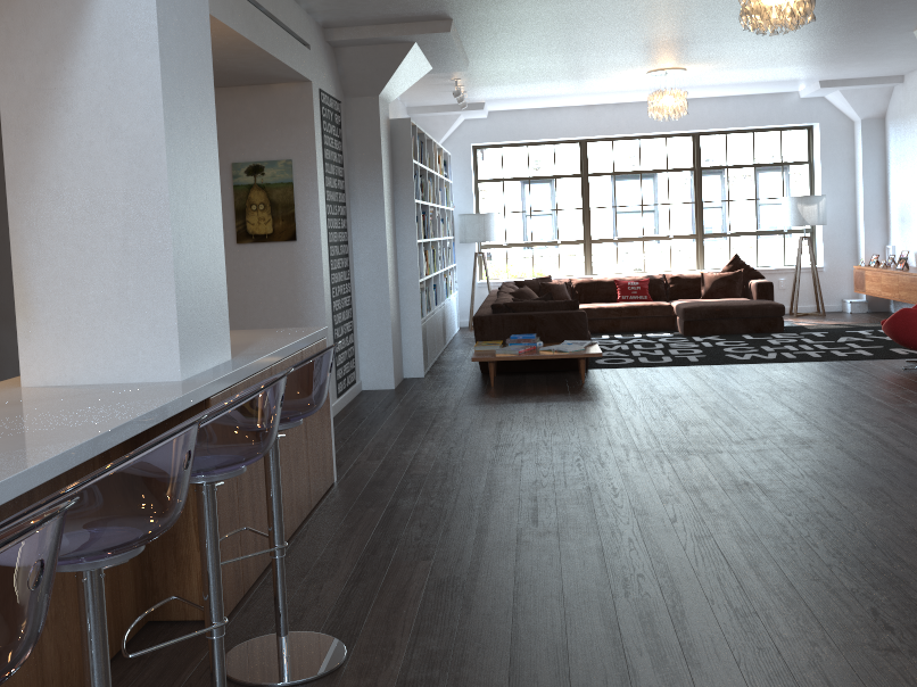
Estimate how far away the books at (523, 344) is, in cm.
921.1
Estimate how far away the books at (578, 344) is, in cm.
909.4
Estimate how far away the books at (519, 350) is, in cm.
881.9
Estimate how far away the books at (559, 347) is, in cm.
876.9
